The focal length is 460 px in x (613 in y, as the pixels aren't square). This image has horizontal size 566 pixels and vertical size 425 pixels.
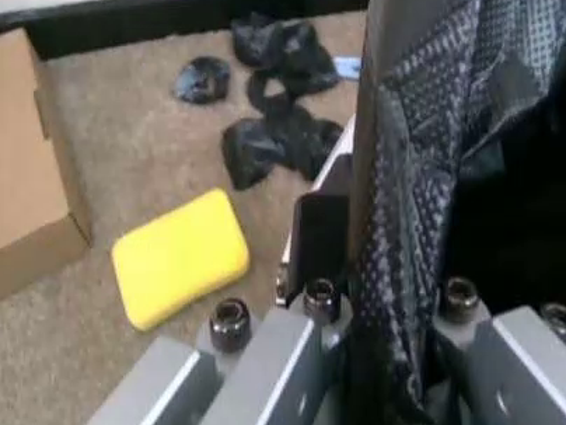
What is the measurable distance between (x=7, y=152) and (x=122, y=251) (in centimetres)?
12.2

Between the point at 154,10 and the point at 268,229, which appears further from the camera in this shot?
the point at 154,10

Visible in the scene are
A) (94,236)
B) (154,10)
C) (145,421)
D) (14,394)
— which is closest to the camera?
(145,421)

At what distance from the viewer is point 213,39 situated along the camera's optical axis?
55.7cm

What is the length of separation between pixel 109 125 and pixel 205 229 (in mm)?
160

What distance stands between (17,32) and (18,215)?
164 mm

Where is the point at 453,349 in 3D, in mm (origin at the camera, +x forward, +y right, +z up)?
(89, 34, -21)

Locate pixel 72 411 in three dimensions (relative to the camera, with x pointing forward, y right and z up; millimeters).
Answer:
(393, -172, -122)

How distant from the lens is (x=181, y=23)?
54.6cm

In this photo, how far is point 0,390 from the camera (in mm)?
398

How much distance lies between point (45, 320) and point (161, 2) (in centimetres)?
28.0

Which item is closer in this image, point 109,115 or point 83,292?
point 83,292

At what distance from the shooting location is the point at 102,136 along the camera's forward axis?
508mm

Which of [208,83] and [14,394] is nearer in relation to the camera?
[14,394]

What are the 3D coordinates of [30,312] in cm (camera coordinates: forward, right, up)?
(43.0, -22.5, -6.6)

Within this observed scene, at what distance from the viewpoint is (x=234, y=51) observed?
1.808 ft

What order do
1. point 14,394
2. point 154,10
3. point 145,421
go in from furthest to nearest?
1. point 154,10
2. point 14,394
3. point 145,421

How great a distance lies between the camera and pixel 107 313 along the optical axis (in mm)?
433

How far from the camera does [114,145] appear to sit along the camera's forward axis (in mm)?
504

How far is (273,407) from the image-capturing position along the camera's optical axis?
0.069 metres

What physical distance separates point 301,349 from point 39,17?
1.754 feet

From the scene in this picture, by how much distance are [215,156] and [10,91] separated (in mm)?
198

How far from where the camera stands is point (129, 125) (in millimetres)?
514
